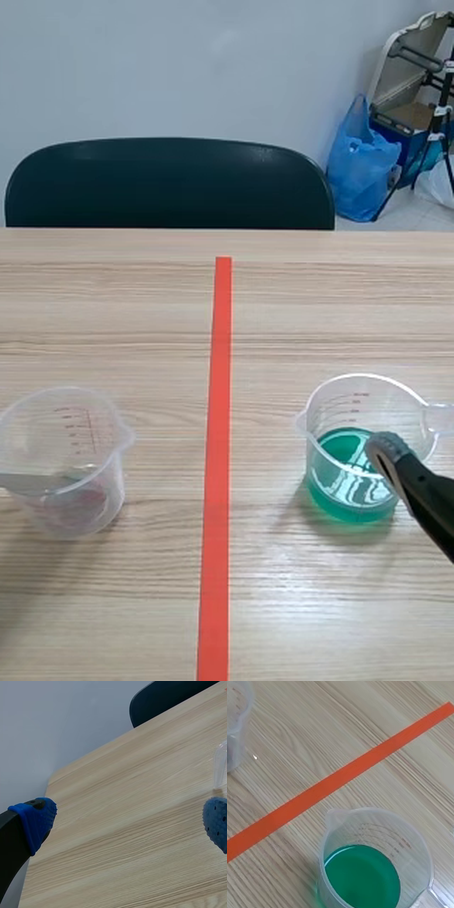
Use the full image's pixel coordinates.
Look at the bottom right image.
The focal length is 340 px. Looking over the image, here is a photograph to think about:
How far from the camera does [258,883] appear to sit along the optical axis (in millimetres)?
323

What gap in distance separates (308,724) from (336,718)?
0.131 feet

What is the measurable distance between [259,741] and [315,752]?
6.8 centimetres

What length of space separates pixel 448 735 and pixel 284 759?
235 mm

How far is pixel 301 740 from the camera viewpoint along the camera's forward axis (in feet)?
1.40

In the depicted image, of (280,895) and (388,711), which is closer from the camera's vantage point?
(280,895)

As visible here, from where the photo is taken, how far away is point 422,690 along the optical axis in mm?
528

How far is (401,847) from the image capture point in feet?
1.00

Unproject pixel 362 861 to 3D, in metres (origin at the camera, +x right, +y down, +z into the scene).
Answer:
(0.021, 0.065, 0.330)

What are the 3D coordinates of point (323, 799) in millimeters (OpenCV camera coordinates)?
(-19, 6, 388)

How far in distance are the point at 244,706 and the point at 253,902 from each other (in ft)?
0.64

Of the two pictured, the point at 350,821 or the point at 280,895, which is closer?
the point at 350,821

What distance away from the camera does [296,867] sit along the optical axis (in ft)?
1.12

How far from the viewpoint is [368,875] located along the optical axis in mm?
327

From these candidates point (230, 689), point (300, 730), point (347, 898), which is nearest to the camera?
point (347, 898)

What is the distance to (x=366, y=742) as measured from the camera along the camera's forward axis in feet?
1.47

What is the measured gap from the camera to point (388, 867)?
32.9 centimetres
